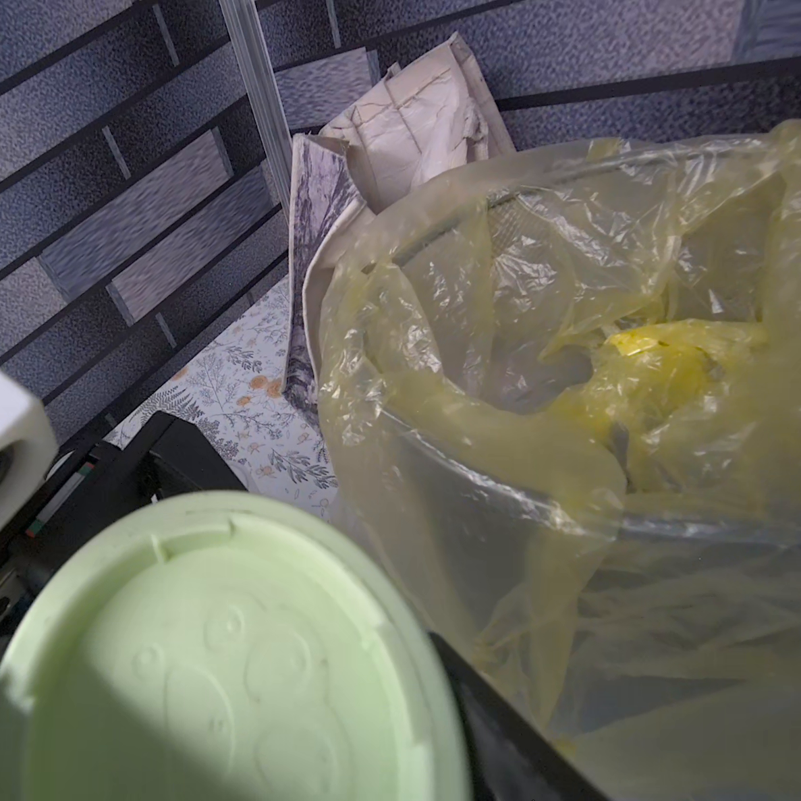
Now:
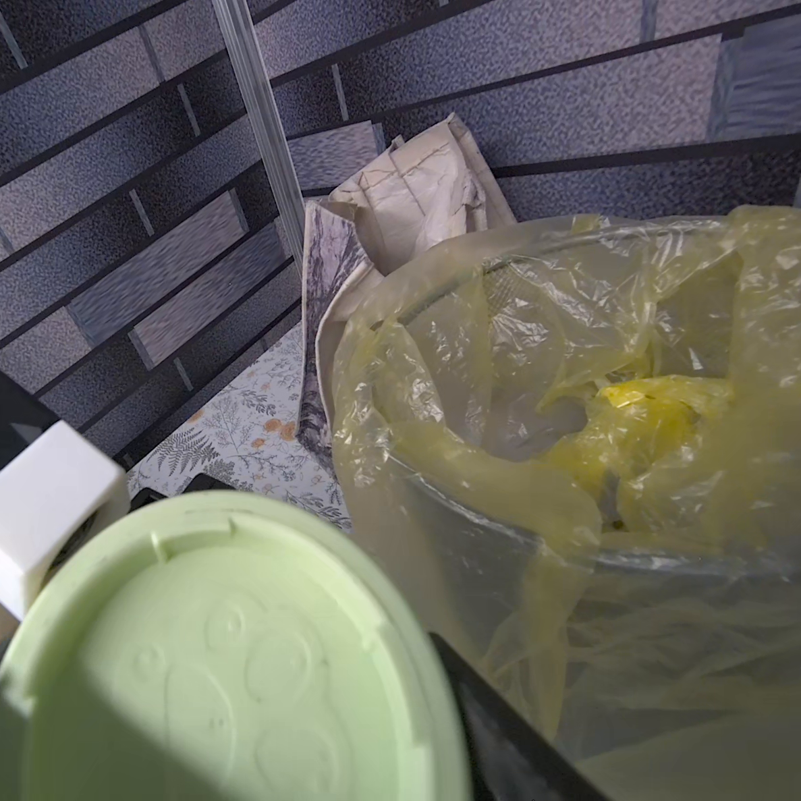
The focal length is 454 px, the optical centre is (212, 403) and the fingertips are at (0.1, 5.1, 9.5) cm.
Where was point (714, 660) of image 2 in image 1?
[738, 631]
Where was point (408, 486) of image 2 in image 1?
[402, 444]
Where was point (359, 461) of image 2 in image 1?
[348, 417]
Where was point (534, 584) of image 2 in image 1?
[544, 552]
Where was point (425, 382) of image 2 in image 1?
[422, 329]
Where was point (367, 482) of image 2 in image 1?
[356, 439]
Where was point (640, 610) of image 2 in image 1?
[664, 580]
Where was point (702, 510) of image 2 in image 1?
[732, 466]
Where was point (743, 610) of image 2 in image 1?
[788, 581]
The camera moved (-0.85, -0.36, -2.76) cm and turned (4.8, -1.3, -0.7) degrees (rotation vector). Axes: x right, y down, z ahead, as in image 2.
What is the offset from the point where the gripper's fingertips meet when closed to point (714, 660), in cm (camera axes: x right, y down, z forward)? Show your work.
Same point in image 1: (738, 631)
Lens distortion: small
Corrected for the turn = (738, 631) rotated by (-4.8, 1.3, 0.7) degrees = (787, 695)
Disparity in x = 787 - 714 = 73 px
Pixels from centre = 787 - 212 = 575 px
Depth = (focal length * move right - pixels from centre * move ahead) / disparity = (454 * (-0.85) - 575 * (-2.76)) / 73 = (-385.9 - (-1587)) / 73 = 1201.1 / 73 = 16.5 cm
Right of the camera: about 18.4 cm
Down from the camera: about 8.8 cm
From the fingertips = (right, down, depth) - fingertips = (18.4, 8.8, 16.5) - (0.1, 5.1, 9.5) = (18.3, 3.7, 7.0) cm
Between the fingers? no
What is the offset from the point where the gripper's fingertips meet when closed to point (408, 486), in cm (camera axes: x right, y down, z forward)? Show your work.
Same point in image 1: (402, 444)
Lens distortion: small
Corrected for the turn = (402, 444) rotated by (-4.8, 1.3, 0.7) degrees = (416, 486)
Disparity in x = 416 - 408 = 8 px, too small to triangulate
Estimated depth: about 21.2 cm
Right of the camera: about 9.2 cm
Down from the camera: about 3.6 cm
From the fingertips = (right, down, depth) - fingertips = (9.2, 3.6, 21.2) - (0.1, 5.1, 9.5) = (9.1, -1.5, 11.7) cm
Between the fingers? no
